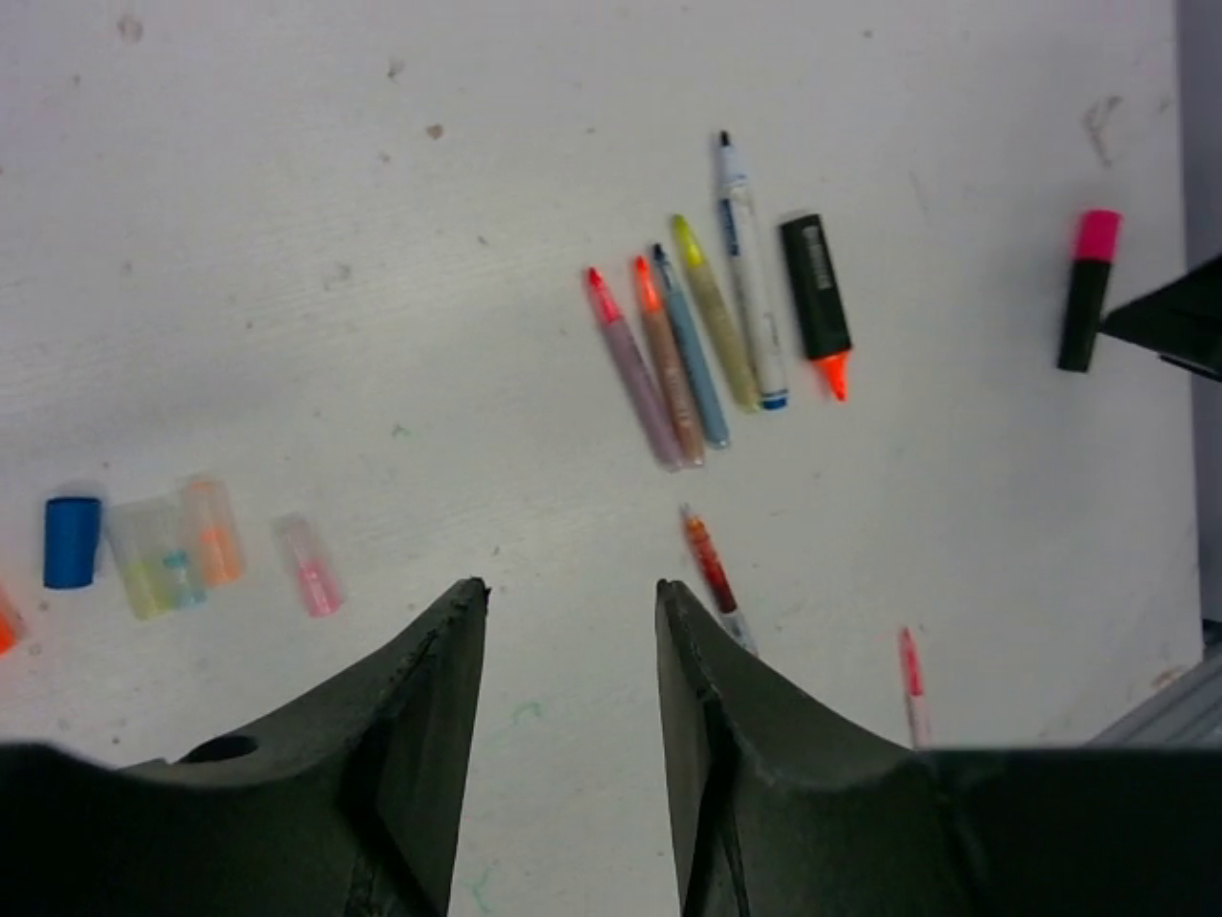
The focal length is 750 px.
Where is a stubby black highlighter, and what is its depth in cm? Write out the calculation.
Pixel: (1100, 224)
Opposite edges: (1069, 371), (1103, 210)
Span in pixels = √((1103 − 1069)² + (371 − 210)²) = 165 px
Real span ≈ 10.5 cm
Depth = focal length × real span ÷ span in pixels = 750 × 10.5 ÷ 165 = 47.7 cm
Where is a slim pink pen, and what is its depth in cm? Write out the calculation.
Pixel: (634, 373)
Opposite edges: (590, 270), (676, 468)
Span in pixels = √((676 − 590)² + (468 − 270)²) = 216 px
Real span ≈ 10.4 cm
Depth = focal length × real span ÷ span in pixels = 750 × 10.4 ÷ 216 = 36.1 cm
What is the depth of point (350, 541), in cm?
31.2
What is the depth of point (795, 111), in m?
0.382
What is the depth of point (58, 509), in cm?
25.5
